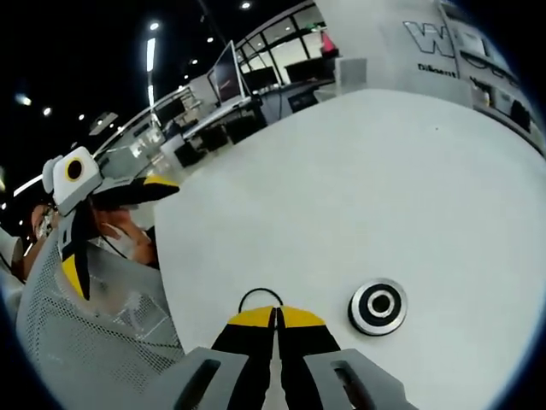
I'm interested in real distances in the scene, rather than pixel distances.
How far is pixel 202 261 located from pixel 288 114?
200.1cm

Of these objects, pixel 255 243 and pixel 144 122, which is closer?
pixel 255 243

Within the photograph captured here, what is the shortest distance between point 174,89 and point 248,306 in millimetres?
5402

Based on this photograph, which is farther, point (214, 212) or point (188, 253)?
point (214, 212)

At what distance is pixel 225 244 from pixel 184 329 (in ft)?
0.38

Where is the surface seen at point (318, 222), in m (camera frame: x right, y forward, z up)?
(0.050, 0.192, -0.019)

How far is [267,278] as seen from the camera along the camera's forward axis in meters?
0.16

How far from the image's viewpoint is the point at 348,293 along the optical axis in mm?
123

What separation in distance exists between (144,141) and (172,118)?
186.6 cm

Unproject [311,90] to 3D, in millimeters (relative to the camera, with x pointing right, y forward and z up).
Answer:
(437, 1768, 1339)

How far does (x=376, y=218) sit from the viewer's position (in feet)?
0.55

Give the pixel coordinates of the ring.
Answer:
(261, 297)

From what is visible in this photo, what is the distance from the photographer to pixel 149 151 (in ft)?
12.75

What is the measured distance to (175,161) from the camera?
3157 millimetres

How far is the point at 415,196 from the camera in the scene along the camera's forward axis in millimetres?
166

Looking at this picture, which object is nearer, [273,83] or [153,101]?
[273,83]

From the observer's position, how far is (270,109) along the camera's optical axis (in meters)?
1.89

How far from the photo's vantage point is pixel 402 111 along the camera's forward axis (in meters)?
0.39
